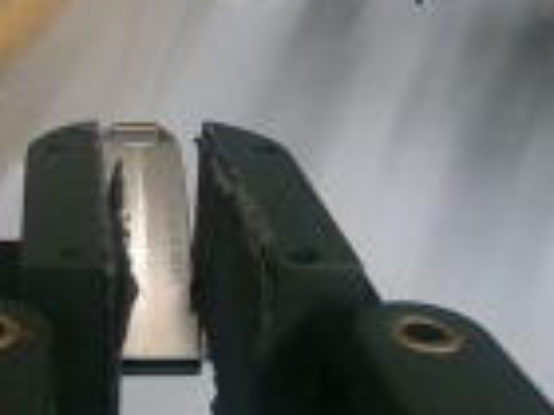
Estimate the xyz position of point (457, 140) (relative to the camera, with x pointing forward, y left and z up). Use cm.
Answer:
(36.7, -6.9, 2.8)

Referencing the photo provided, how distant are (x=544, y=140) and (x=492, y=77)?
34 millimetres

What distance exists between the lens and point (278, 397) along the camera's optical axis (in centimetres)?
8.1

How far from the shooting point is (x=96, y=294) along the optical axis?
0.255 ft

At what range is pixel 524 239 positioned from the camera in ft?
1.153

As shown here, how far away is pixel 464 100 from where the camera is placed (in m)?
0.380

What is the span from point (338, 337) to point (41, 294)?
2.6cm

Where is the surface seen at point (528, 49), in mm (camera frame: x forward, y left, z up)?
(404, -106, 70)

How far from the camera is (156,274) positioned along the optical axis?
9.5 centimetres

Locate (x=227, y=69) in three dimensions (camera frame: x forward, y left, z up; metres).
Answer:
(0.356, 0.021, 0.057)

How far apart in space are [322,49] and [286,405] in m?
0.306

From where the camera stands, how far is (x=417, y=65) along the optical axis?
0.383m

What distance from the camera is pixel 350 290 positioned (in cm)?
8.0

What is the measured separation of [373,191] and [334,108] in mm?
39

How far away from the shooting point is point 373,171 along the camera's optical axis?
0.349 m

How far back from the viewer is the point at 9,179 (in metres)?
0.302
